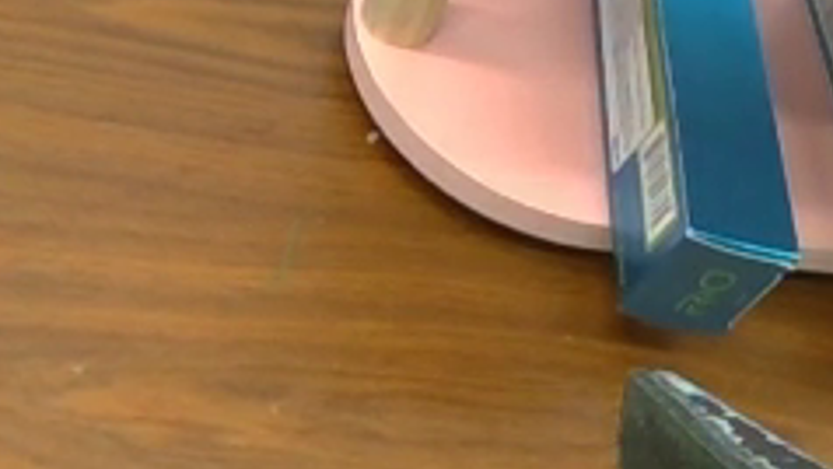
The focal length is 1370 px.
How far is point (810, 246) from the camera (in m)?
0.506
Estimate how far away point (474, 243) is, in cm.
50.6
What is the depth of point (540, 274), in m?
0.505
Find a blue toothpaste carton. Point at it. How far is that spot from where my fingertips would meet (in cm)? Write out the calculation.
Where the fingertips would meet: pixel (233, 405), depth ~ 14.8 cm
Blue toothpaste carton: pixel (694, 166), depth ~ 44.7 cm
Ahead = object depth - fingertip depth = 44.7 - 14.8 = 29.9 cm
Right of the fingertips ~ 13.4 cm
Down from the fingertips ~ -2.9 cm
Straight-line distance = sqrt(ahead**2 + right**2 + down**2) = sqrt(29.9**2 + 13.4**2 + (-2.9)**2) = 32.9 cm
